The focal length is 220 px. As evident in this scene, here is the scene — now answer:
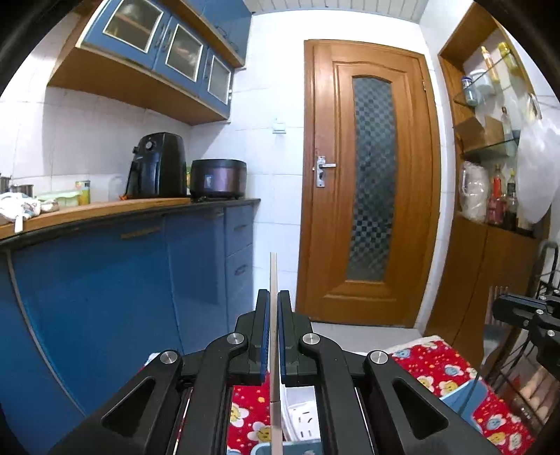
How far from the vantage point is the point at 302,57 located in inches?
40.93

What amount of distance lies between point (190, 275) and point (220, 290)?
0.272 metres

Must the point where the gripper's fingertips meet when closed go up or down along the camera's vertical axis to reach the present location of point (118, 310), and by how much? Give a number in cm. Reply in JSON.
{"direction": "down", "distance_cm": 13.6}

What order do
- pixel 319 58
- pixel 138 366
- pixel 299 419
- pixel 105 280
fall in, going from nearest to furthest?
1. pixel 299 419
2. pixel 105 280
3. pixel 138 366
4. pixel 319 58

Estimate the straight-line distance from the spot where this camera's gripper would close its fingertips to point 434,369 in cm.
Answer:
35.5

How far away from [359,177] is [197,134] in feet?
3.636

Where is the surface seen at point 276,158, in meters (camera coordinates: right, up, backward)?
(0.004, 0.488, -1.236)

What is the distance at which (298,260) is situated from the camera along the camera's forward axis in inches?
51.41

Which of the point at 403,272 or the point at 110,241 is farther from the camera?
the point at 403,272

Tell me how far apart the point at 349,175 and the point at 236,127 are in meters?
0.763

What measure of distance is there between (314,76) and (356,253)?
44.64 inches

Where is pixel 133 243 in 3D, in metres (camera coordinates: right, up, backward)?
(-0.355, -0.010, -0.458)

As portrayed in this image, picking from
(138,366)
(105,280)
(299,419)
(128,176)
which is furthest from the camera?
(128,176)

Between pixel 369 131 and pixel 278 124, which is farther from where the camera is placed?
pixel 278 124

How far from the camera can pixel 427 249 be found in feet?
3.597

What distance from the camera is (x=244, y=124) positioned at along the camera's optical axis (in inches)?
48.57

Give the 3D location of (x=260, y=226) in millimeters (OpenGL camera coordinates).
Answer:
(-94, 84, -1343)

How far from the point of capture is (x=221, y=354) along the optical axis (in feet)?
0.227

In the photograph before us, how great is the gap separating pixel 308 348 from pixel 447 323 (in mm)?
1251

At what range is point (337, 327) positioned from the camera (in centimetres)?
130.7

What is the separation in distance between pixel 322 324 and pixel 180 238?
1089mm

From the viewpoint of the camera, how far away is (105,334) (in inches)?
13.94

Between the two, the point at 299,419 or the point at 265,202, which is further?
the point at 265,202

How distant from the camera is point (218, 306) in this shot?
0.954 m

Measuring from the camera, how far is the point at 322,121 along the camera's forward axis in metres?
1.102

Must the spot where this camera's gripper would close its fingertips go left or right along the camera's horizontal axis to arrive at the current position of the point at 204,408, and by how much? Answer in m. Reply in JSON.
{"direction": "left", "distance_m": 0.020}

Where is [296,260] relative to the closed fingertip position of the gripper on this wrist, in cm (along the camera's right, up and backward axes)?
(13.2, -9.4, -120.1)
